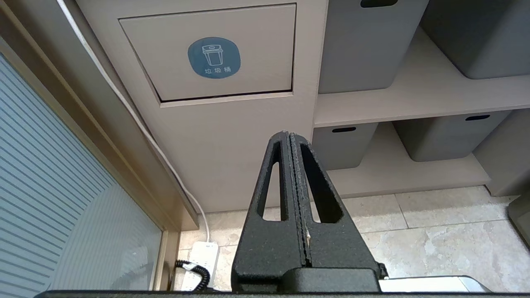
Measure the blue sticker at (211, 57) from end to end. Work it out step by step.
True size ≈ 9.8 cm
Edge pixels: (188, 57), (239, 57)
Size in the image = 239 − 188 = 51 px
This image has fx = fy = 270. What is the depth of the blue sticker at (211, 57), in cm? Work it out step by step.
Distance = focal length × true size ÷ size in the image = 270 × 9.8 ÷ 51 = 51.9 cm
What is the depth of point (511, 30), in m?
0.64
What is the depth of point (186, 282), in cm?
86.4
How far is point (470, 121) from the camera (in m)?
0.88
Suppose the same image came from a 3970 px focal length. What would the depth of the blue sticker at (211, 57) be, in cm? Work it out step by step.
Distance = focal length × true size ÷ size in the image = 3970 × 9.8 ÷ 51 = 762.9 cm
